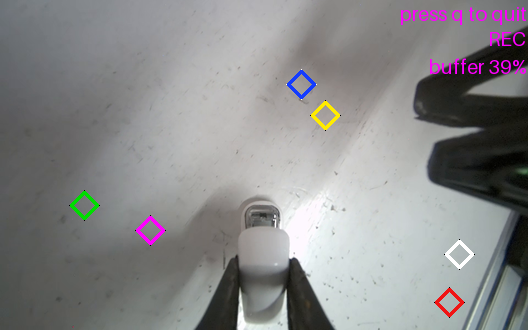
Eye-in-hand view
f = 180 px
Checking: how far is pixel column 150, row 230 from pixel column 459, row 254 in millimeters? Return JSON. {"estimate_mm": 255}
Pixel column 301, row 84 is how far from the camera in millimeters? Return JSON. {"estimate_mm": 144}
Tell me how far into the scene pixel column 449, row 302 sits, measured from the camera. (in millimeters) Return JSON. {"estimate_mm": 162}
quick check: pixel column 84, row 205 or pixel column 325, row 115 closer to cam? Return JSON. {"estimate": "pixel column 84, row 205"}
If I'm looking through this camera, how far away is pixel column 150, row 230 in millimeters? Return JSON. {"estimate_mm": 116}
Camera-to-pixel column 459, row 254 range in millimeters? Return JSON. {"estimate_mm": 167}
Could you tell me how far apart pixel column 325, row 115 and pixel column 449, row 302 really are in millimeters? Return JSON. {"estimate_mm": 187}
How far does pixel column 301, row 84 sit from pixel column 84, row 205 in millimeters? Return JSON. {"estimate_mm": 161}
